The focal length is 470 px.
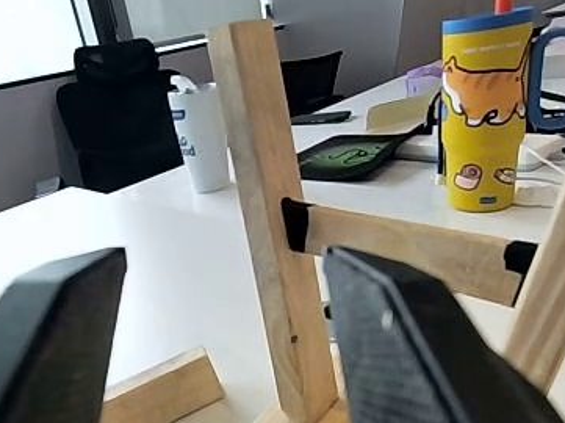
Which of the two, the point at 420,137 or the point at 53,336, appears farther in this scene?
the point at 420,137

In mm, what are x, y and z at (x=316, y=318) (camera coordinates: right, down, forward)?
(19, 59, 264)

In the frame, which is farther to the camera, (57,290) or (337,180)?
(337,180)

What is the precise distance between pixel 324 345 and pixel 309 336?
0.015 meters

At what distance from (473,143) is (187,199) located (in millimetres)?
433

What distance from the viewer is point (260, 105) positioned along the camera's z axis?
0.245 m

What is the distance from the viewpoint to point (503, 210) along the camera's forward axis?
57.7 cm

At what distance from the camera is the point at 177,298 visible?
1.526ft

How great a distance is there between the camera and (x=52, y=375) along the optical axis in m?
0.062

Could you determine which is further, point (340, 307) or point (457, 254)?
point (457, 254)

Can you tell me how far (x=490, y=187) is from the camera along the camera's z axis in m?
0.569

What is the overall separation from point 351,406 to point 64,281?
0.056 metres

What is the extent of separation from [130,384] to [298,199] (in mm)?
167

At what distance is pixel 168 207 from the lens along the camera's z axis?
0.753 meters

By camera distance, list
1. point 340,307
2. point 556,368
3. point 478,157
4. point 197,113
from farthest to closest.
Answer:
1. point 197,113
2. point 478,157
3. point 556,368
4. point 340,307

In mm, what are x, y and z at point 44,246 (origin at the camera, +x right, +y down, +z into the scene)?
(-345, 50, 648)

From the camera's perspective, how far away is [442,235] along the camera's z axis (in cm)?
20.6

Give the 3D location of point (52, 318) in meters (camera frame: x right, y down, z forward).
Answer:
(-0.033, 0.015, 0.064)

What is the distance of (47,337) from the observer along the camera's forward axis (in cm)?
6.1

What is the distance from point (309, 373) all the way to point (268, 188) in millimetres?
103

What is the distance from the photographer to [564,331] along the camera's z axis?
17.5 centimetres

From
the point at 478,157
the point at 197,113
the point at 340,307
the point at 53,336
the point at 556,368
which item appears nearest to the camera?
the point at 53,336

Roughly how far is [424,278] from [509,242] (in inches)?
5.16
